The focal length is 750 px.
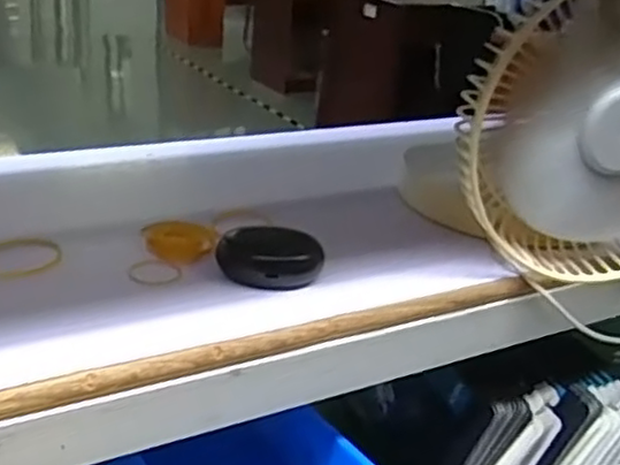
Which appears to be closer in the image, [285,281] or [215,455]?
[285,281]

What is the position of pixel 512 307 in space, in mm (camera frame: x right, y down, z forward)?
(135, 51, 505)

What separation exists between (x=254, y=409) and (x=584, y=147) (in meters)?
0.253

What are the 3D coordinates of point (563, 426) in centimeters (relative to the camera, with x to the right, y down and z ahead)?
(20.4, 15.7, 60.3)

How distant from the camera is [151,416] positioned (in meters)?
0.388

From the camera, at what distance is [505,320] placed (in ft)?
1.661

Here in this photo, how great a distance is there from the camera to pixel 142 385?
0.366 meters

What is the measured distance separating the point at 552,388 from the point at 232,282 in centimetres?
30.8

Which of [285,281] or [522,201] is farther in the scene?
[522,201]

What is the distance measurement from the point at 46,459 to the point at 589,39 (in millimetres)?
413

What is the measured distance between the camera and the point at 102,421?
368mm

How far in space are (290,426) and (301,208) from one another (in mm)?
205

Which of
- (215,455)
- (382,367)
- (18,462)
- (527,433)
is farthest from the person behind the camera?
(527,433)

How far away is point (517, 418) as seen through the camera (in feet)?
1.923

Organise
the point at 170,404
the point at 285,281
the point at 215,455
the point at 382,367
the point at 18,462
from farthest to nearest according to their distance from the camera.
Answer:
the point at 215,455 > the point at 382,367 > the point at 285,281 > the point at 170,404 > the point at 18,462

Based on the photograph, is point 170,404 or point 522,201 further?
point 522,201

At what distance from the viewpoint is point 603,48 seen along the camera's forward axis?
0.490 m

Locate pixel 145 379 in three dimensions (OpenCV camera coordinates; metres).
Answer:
(-0.082, 0.073, 0.367)

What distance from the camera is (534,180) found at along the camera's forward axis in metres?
0.495

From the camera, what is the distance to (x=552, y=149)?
1.566 feet

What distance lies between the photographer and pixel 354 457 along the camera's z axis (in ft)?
1.556

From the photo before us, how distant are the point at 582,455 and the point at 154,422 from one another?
38.9 centimetres

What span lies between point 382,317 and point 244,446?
0.183 m
